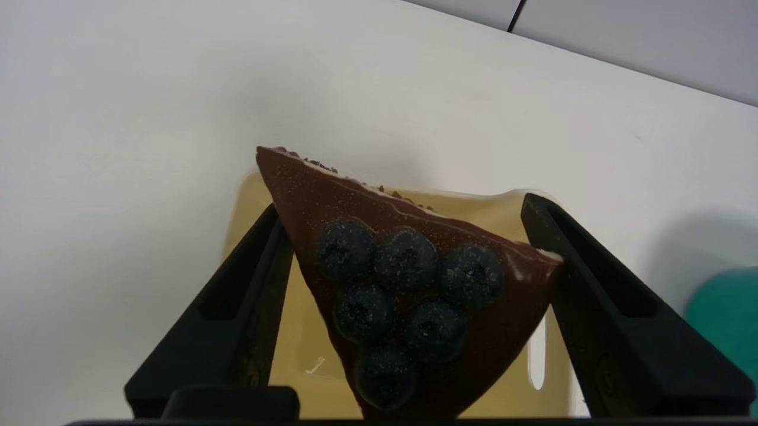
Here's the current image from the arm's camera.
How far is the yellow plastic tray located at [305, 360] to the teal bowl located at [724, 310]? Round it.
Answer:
25 cm
